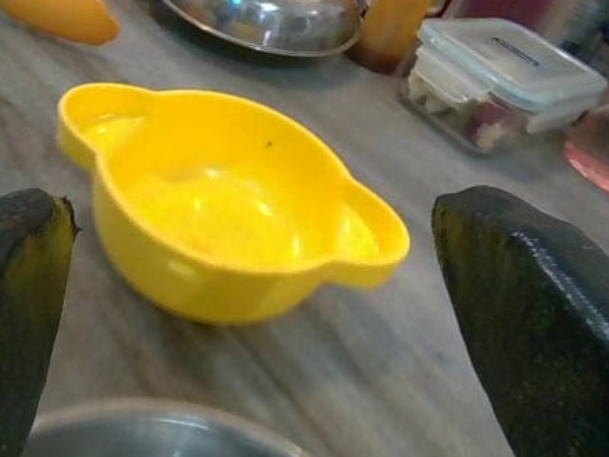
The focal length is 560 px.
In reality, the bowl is five inches wide.
